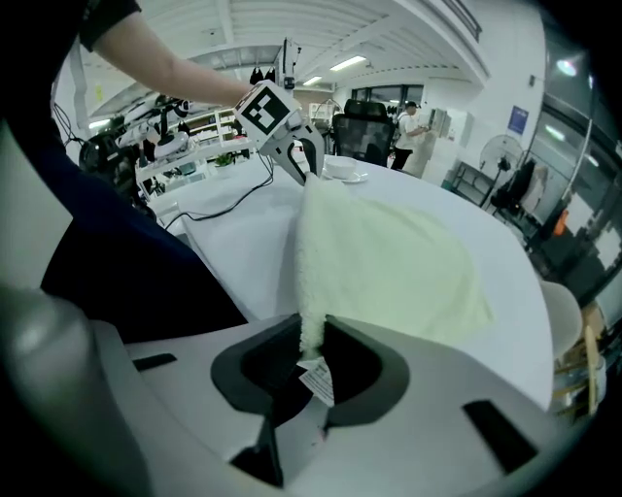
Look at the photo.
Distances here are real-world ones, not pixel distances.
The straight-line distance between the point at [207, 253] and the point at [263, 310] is 14.7 cm.
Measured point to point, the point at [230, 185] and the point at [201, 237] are 23.5 cm apart.
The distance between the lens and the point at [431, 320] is 12.6 cm.
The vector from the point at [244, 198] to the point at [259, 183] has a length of 8.8 cm.
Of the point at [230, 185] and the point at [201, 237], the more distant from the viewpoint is the point at [230, 185].
